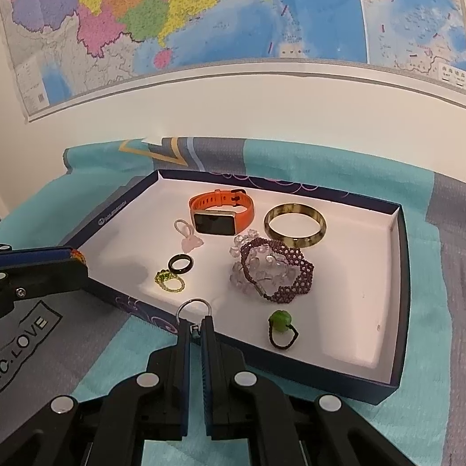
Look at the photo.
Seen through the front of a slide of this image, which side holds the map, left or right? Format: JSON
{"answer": "left"}
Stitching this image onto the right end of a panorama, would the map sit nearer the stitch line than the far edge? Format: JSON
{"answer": "yes"}
